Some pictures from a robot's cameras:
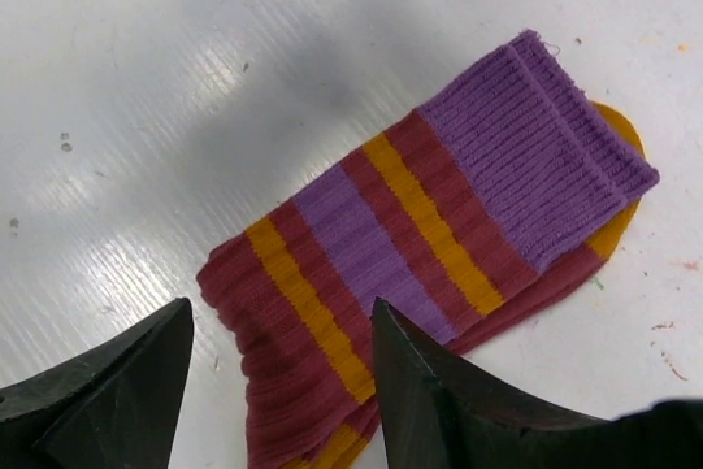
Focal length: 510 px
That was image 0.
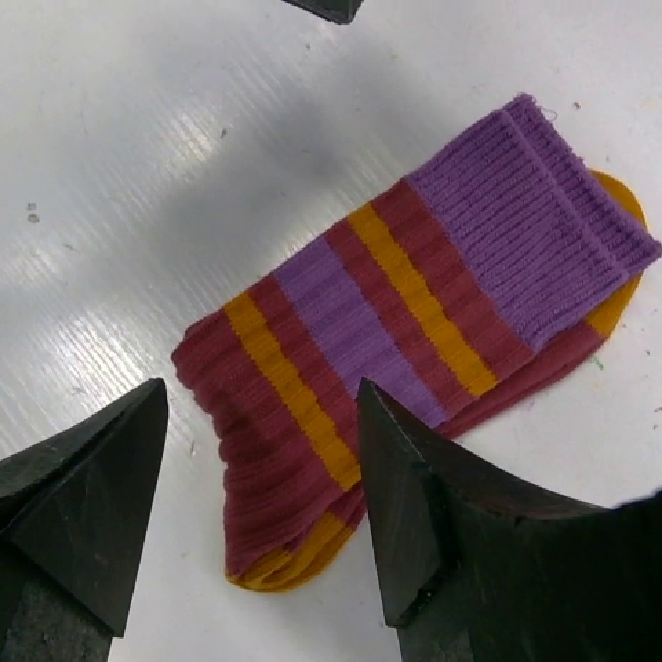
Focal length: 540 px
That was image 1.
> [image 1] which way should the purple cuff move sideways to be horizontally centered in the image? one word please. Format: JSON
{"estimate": "left"}
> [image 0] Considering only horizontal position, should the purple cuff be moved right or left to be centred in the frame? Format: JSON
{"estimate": "left"}
